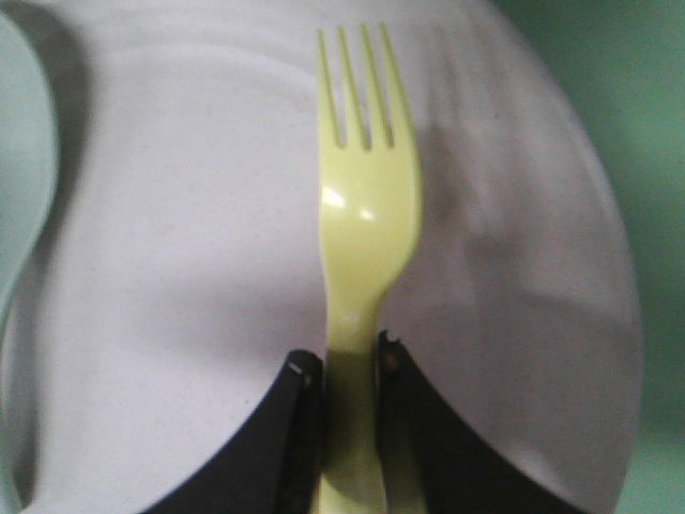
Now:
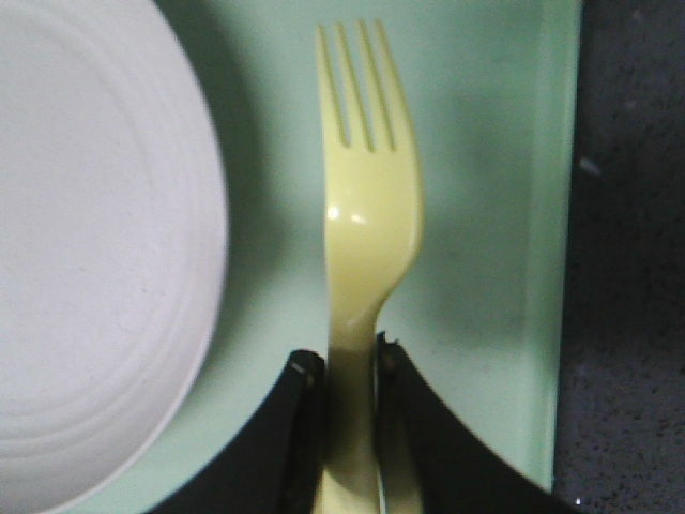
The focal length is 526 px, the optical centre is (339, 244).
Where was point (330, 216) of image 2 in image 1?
moved
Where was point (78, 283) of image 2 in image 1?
hidden
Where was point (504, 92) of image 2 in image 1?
out of view
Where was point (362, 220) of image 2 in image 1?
moved
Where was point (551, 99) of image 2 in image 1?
out of view
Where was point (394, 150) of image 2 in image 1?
moved
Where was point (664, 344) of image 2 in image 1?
out of view
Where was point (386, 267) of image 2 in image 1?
moved
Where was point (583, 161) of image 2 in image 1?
out of view
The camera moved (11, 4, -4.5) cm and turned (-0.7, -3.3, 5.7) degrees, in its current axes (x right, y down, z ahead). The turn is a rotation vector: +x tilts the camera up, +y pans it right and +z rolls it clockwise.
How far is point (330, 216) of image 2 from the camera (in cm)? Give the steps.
Same point in image 1: it moved, so can't triangulate
Depth ≈ 11.8 cm
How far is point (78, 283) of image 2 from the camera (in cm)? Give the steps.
Same point in image 1: hidden, so can't triangulate
Depth ≈ 20.1 cm
